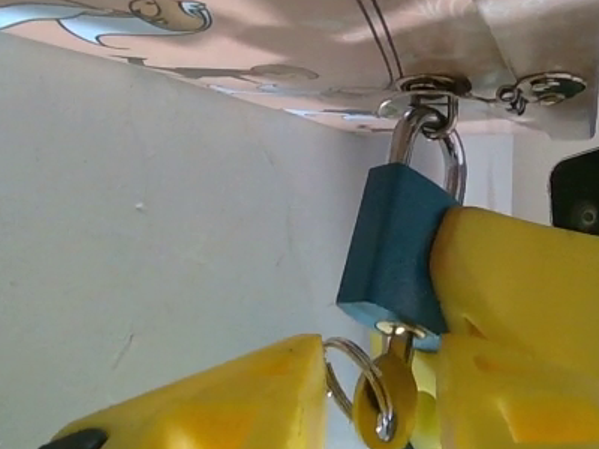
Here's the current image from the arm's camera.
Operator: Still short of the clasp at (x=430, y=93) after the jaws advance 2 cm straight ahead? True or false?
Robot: true
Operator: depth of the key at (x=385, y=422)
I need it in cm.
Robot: 9.5
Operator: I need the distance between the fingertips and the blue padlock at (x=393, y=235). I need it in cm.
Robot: 2.0
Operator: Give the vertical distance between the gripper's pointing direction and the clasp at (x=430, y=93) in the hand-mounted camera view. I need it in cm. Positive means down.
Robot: -3.1
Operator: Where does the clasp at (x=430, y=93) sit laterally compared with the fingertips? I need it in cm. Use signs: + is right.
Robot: 1.0
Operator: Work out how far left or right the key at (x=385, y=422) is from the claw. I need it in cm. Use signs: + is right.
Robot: 0.1
